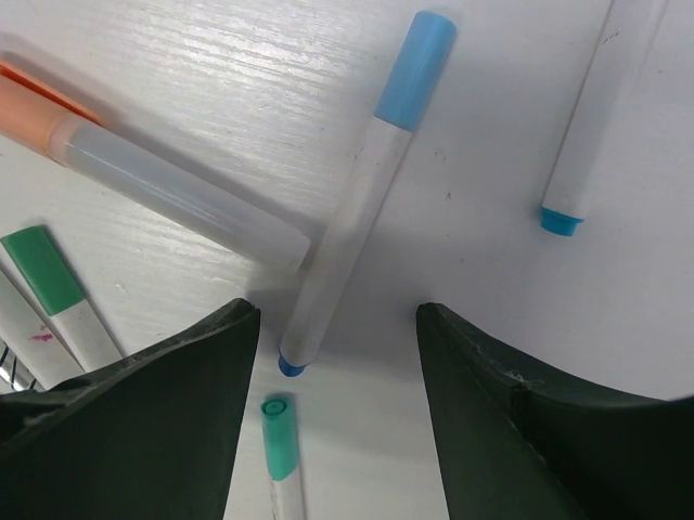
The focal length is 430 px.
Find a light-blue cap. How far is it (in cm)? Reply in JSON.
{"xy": [418, 67], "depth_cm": 11.8}
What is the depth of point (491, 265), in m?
0.144
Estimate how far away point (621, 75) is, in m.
0.121
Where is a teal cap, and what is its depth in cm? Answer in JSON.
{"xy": [278, 408], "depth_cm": 16.4}
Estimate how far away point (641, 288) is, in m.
0.144
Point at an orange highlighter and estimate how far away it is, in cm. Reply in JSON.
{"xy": [39, 118], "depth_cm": 11.8}
